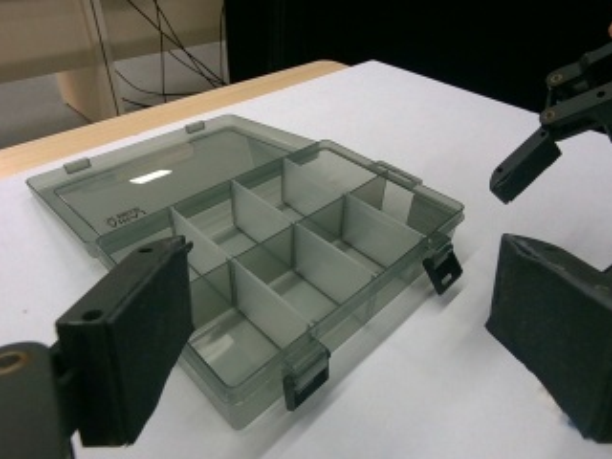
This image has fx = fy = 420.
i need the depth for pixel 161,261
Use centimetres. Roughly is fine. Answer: roughly 8 centimetres
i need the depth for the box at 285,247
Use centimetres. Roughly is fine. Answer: roughly 26 centimetres
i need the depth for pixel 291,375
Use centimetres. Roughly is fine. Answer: roughly 19 centimetres
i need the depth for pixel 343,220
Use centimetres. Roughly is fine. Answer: roughly 30 centimetres
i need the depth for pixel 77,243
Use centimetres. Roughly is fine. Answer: roughly 29 centimetres
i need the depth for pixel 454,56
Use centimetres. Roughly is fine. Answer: roughly 103 centimetres
